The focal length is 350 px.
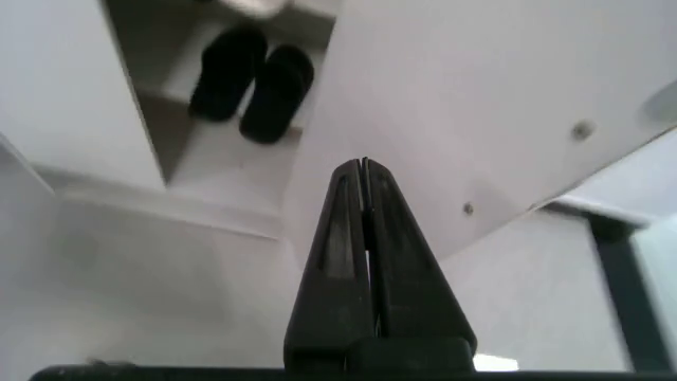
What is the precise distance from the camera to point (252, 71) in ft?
1.98

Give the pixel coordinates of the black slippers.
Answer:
[254,82]
